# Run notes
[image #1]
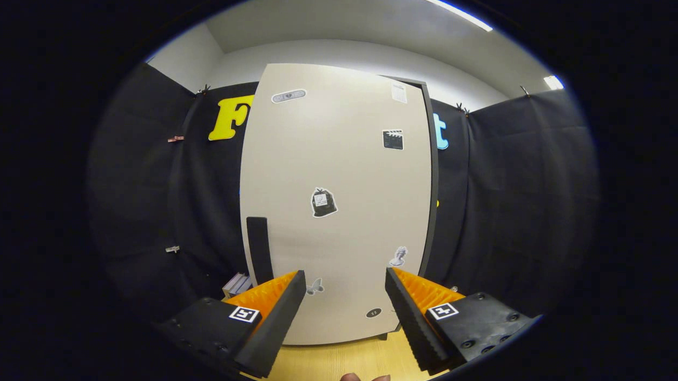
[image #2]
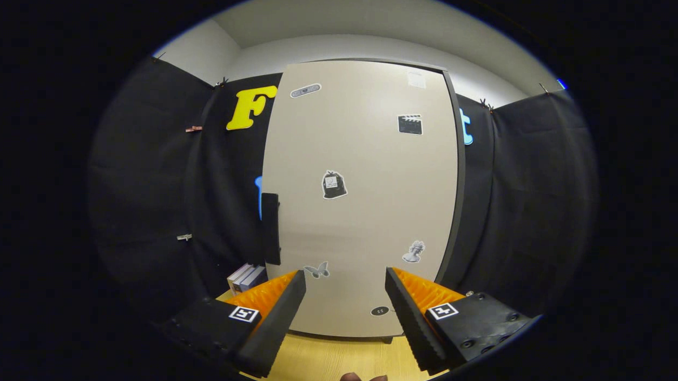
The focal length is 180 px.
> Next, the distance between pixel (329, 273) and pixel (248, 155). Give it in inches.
29.8 in
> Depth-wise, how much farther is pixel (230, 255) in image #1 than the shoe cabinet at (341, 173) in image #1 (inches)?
15.9 in
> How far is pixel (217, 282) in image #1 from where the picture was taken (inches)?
26.2 in
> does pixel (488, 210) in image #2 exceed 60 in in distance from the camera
nope
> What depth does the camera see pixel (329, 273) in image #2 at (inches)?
11.6 in
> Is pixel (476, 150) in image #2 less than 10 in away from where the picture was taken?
nope
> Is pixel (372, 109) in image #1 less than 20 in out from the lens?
yep
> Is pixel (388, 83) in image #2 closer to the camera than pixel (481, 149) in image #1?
yep
